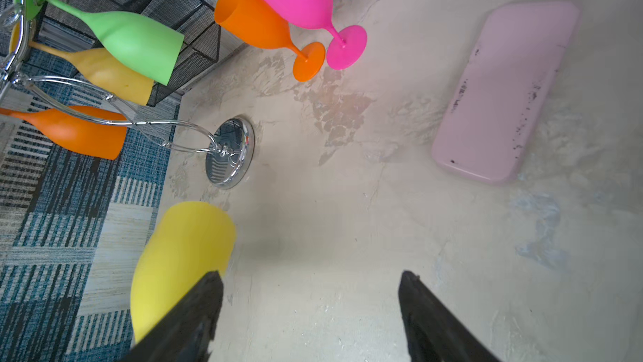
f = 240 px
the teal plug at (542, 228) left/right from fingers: Can't see any teal plug
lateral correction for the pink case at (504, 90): Right by 18.1 centimeters
